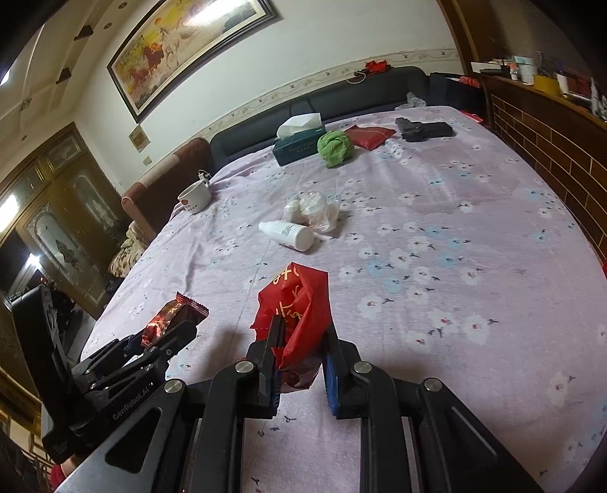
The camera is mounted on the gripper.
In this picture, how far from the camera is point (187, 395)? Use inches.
2.6 inches
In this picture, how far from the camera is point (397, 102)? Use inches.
44.3 inches
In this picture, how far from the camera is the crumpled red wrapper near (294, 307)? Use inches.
4.3 inches
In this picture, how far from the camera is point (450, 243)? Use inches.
7.9 inches
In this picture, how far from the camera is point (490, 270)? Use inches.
6.3 inches
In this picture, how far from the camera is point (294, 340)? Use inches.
3.6 inches
